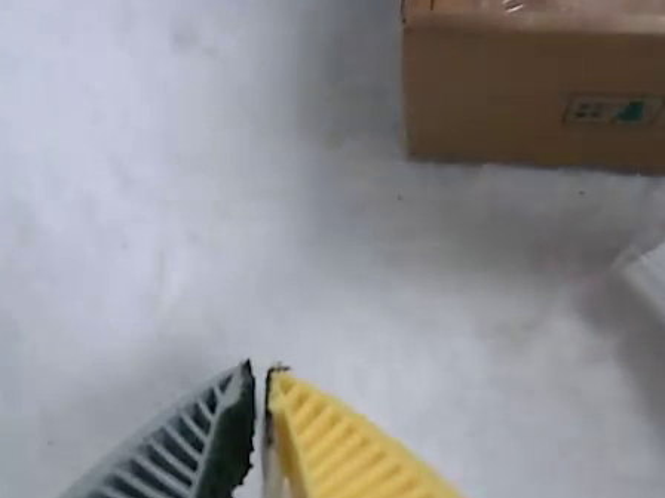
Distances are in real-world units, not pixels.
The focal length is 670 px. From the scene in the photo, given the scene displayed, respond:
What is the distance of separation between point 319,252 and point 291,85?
5.3cm

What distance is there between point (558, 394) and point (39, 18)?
194 millimetres

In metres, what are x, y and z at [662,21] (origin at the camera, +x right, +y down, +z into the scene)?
(0.059, -0.040, 0.125)

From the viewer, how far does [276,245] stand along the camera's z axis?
0.176m

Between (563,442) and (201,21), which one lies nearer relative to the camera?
(563,442)

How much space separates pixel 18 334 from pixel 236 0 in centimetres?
11.8

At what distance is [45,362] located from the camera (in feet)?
0.570

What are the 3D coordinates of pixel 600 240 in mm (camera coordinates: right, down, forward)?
(63, -2, 163)

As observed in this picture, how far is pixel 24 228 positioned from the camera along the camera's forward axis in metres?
0.190

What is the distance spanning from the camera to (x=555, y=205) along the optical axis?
16.8 centimetres

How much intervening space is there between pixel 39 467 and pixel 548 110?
0.486 ft

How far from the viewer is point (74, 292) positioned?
0.180m

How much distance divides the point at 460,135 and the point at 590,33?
0.139ft

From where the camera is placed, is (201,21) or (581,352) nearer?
(581,352)

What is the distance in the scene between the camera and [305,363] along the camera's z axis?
16.3 centimetres

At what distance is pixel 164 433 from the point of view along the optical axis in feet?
0.349

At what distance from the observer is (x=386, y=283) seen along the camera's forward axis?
0.549 ft

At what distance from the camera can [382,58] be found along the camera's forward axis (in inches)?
7.54

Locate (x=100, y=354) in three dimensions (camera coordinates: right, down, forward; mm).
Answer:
(-61, 28, 172)

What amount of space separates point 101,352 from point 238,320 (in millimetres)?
38

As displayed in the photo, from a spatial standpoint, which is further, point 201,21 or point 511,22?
point 201,21
